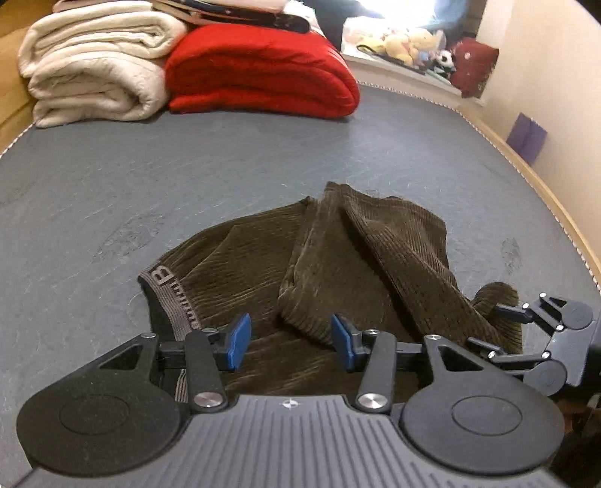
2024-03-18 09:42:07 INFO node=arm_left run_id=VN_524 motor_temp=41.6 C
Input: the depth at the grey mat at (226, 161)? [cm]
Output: 60.2 cm
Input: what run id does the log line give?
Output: the run id in the log line is VN_524.
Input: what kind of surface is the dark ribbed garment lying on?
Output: it's lying on a flat grey surface with a beaded-looking trim along its edge.
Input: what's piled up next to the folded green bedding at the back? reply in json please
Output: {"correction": "the colourful folded bedding at the back is red, not green", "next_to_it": "folded white or cream bedding"}
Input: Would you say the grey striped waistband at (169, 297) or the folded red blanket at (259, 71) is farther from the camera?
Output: The folded red blanket
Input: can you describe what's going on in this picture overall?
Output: a black and grey gripper with blue tips is in front of a crumpled dark brown ribbed garment on a grey surface. folded bedding in white and red is stacked at the back, and there are some soft toys by the bright window. another robot arm or gripper part reaches in from the right and seems to be at the cloth.
